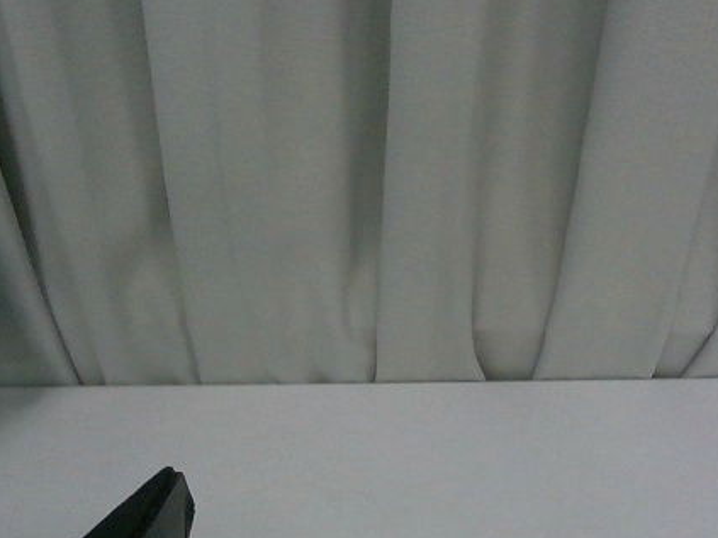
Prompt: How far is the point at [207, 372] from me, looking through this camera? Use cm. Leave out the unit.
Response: 53.2

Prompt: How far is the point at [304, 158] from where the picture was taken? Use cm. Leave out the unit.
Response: 43.4

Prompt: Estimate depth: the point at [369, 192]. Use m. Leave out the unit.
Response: 0.455

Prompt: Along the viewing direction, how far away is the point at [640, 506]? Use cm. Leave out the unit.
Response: 41.4

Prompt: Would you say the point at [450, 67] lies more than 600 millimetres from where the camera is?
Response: no

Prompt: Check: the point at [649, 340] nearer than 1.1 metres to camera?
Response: yes

